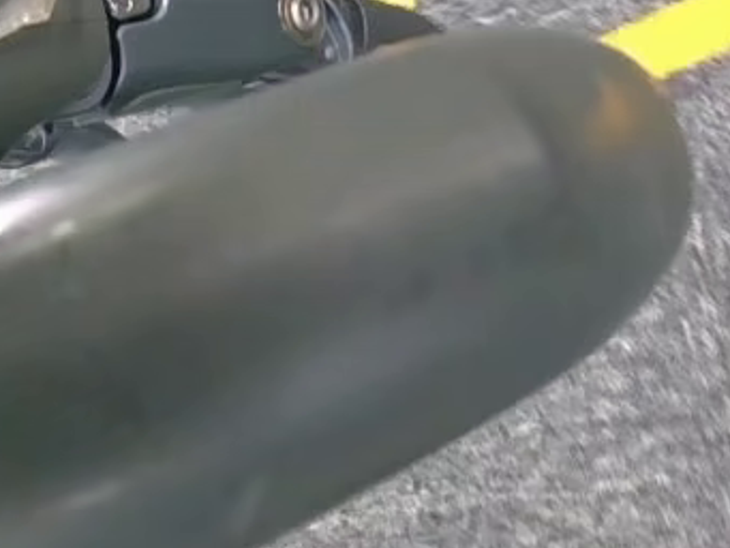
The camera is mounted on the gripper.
How far away does point 484,459 sit from the point where this was shot?
(A) 27.0 cm
(B) 92.0 cm
(C) 14.6 cm
(D) 49.8 cm
D
Measure how far point 651,379 and point 609,11 are from each other.
(A) 8.5 cm
(B) 18.0 cm
B
What is the depth value of point 609,11?
(A) 47.7 cm
(B) 70.7 cm
A
